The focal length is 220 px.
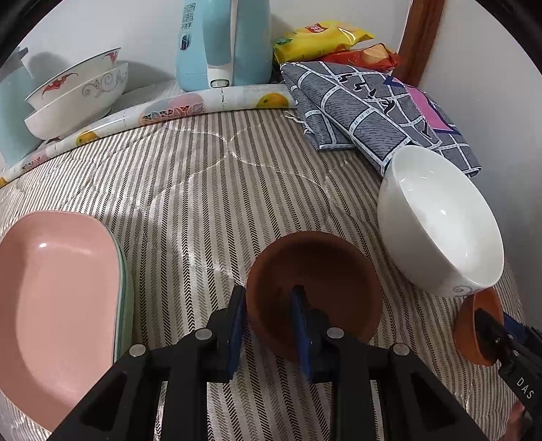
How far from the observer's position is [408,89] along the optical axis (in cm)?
23.7

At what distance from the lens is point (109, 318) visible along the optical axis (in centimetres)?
7.9

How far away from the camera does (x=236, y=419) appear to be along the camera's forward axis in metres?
0.083

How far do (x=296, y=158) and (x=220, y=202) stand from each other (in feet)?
0.287

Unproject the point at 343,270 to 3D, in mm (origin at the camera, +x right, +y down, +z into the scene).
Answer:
(41, 28, 119)

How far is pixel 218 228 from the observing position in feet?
0.502

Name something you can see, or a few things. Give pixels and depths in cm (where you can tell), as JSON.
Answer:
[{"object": "pink plate", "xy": [53, 303]}, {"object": "large white bowl", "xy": [440, 220], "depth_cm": 15.2}, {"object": "rolled floral mat", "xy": [164, 109], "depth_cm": 21.4}, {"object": "blue jug", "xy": [7, 105]}, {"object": "light blue kettle", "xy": [222, 37]}, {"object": "folded grey checked cloth", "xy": [372, 105]}]

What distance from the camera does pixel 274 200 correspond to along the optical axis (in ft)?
0.565

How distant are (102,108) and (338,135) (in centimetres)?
31.6

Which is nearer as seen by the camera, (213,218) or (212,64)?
(213,218)

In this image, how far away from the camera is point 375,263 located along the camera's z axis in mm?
148

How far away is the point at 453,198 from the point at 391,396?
0.181m

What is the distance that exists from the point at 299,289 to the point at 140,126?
10.35 inches

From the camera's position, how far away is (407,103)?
23.0cm

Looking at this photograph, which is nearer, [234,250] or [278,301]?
[278,301]

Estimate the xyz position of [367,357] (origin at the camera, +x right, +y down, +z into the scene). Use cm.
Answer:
(3.4, 4.7, 6.0)

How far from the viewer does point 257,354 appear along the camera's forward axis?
0.352ft

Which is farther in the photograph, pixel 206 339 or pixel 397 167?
pixel 397 167
